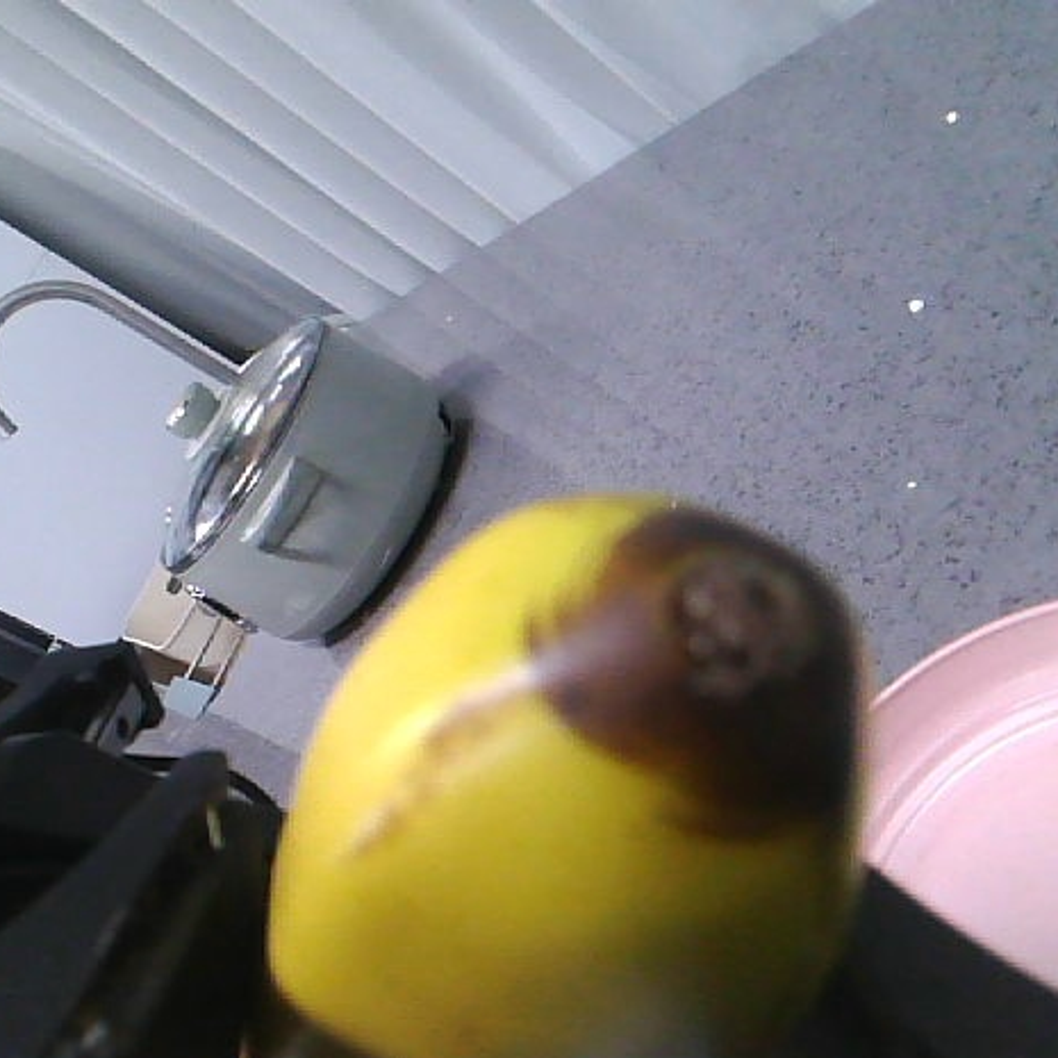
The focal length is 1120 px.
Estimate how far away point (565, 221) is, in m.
0.934
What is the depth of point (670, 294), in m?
0.695
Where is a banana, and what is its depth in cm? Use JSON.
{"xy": [567, 865], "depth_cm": 6.3}
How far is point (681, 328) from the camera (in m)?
0.656
